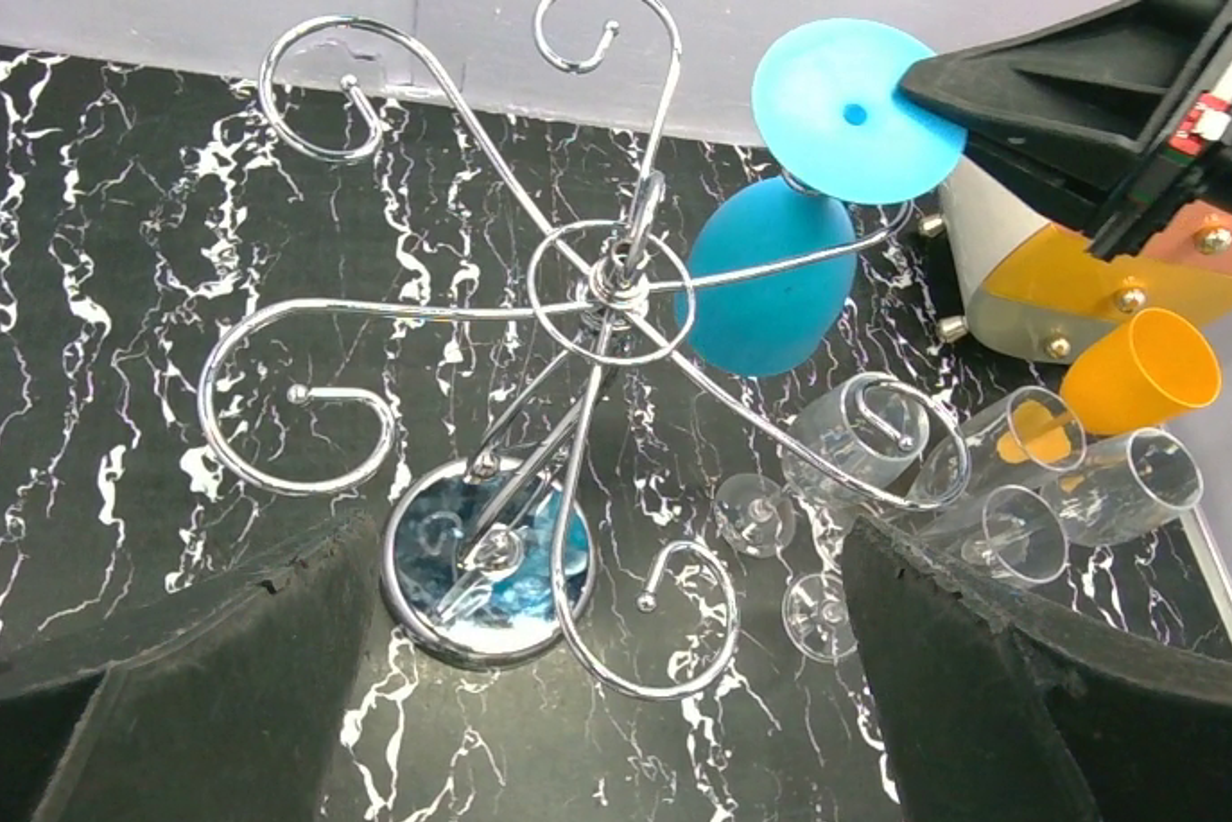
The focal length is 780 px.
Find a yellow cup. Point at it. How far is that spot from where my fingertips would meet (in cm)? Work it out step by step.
Where the fingertips would meet: pixel (608, 530), depth ≈ 14.9 cm
Yellow cup: pixel (1145, 377), depth ≈ 55.0 cm
Forward = object depth − fingertip depth = 55.0 − 14.9 = 40.1 cm
Right of the fingertips ≈ 37.8 cm
Down from the fingertips ≈ -6.1 cm
Straight-line distance = √(forward² + right² + down²) = √(40.1² + 37.8² + (-6.1)²) = 55.4 cm
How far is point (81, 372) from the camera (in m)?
0.504
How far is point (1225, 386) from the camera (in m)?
0.766
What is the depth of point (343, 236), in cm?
60.2
